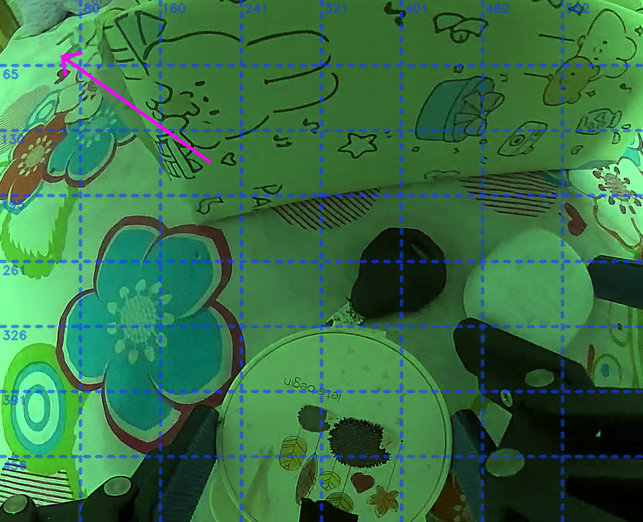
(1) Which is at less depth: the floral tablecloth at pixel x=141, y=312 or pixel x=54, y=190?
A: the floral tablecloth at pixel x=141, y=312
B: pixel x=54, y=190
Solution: A
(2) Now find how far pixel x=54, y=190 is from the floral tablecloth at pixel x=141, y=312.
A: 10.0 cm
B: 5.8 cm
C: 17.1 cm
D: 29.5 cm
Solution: A
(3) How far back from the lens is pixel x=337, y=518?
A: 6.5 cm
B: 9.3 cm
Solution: B
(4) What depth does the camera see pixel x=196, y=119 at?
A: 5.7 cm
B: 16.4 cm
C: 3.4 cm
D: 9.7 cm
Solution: D
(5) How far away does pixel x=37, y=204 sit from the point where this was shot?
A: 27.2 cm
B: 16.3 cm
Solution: B
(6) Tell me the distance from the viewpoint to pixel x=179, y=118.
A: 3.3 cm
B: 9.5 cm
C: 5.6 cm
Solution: B
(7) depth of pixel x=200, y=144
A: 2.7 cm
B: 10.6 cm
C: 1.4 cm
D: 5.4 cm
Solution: B
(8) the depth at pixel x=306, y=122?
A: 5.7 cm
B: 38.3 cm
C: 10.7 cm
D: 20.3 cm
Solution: C
